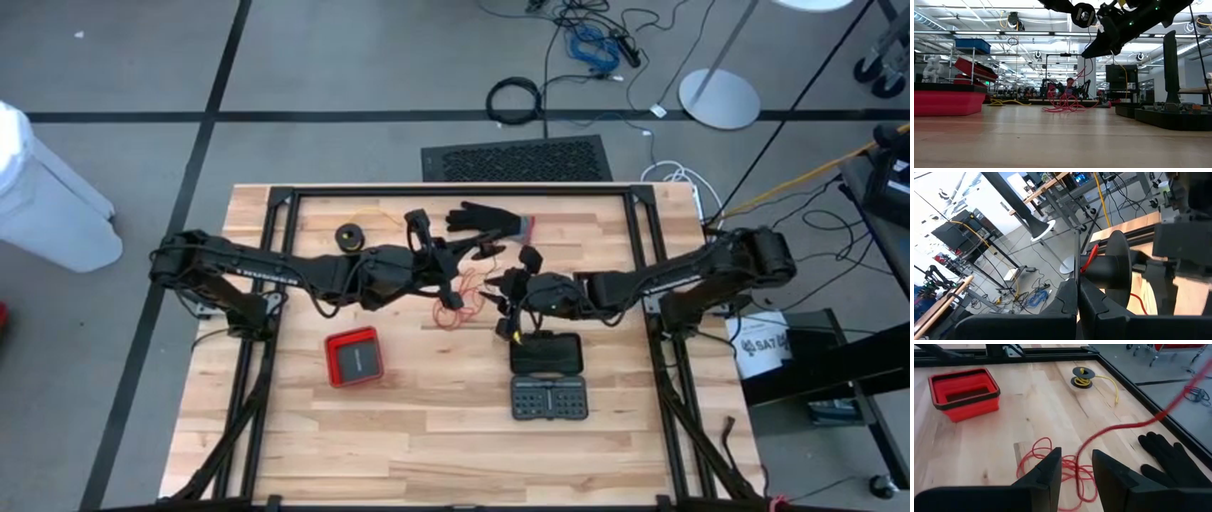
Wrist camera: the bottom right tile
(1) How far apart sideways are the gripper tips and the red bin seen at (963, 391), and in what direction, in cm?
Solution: My estimate is 25.1 cm left.
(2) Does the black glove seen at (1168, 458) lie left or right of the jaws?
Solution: For the black glove seen at (1168, 458), it's right.
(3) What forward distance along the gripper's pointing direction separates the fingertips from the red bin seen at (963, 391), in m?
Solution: 0.269 m more.
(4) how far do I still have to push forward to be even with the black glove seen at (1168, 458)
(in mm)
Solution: 153 mm.
